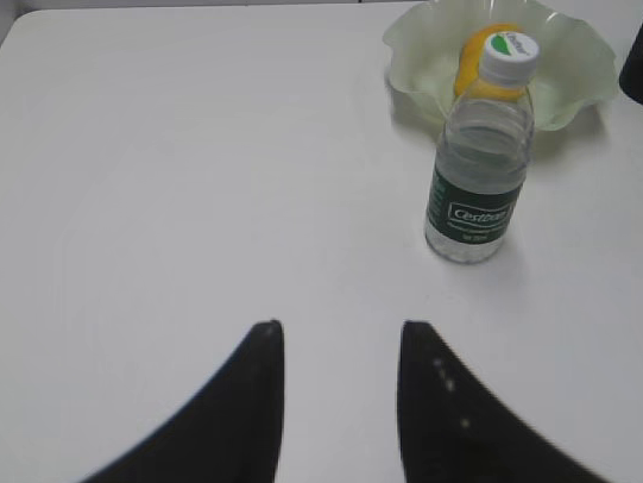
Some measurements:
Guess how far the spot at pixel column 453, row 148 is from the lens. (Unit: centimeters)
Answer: In camera coordinates, the spot at pixel column 453, row 148 has a depth of 36.6 cm.
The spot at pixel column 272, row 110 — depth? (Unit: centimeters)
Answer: In camera coordinates, the spot at pixel column 272, row 110 has a depth of 55.2 cm.
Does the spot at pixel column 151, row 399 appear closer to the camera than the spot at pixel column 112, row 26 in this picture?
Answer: Yes
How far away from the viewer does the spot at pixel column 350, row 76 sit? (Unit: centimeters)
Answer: The distance from the camera to the spot at pixel column 350, row 76 is 58.8 cm.
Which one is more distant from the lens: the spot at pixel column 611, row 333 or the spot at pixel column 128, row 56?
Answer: Between the spot at pixel column 611, row 333 and the spot at pixel column 128, row 56, the object deeper in the scene is the spot at pixel column 128, row 56.
